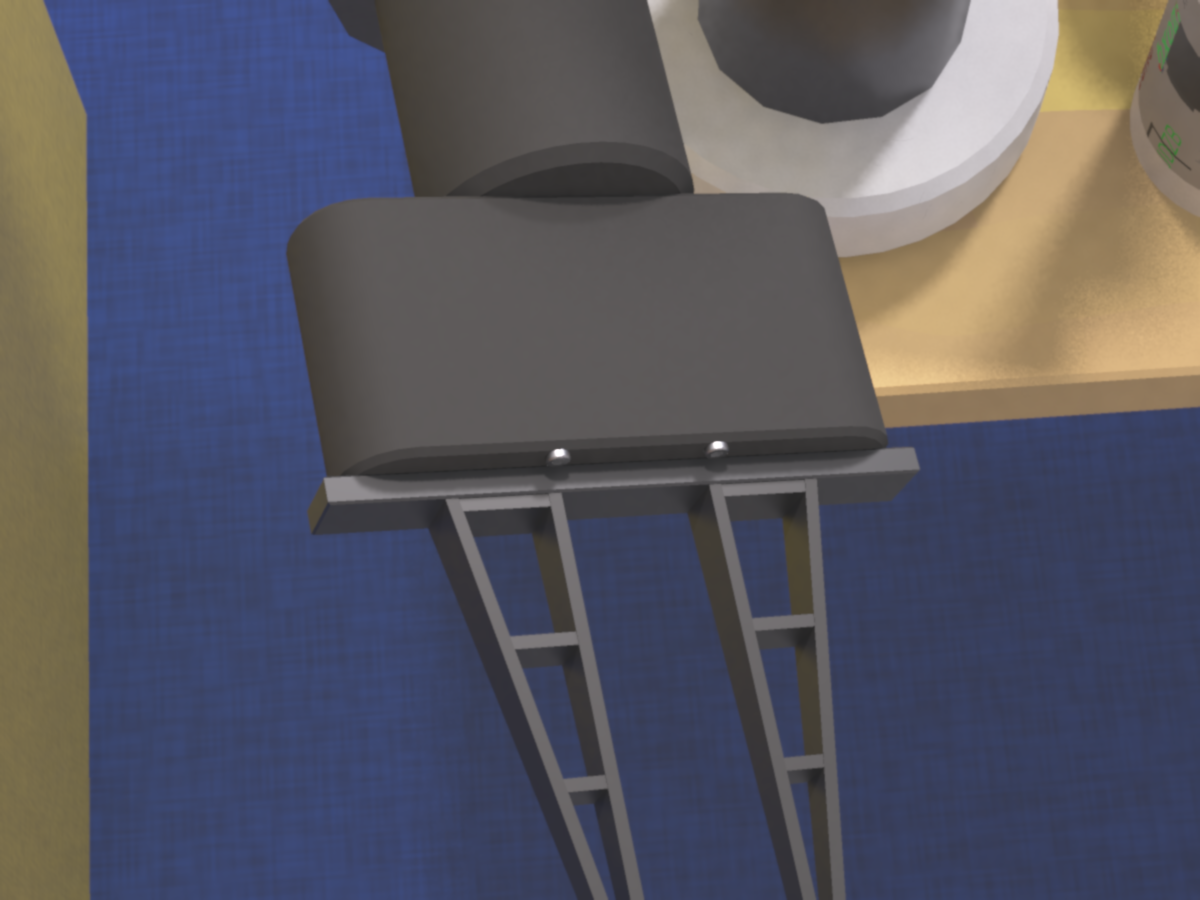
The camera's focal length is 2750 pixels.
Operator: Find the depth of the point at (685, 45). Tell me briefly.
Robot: Roughly 0.798 metres.
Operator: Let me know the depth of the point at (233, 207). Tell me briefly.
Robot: It's about 1.693 metres away.
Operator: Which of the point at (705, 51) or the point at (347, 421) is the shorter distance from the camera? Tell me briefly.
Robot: The point at (347, 421) sits closer.
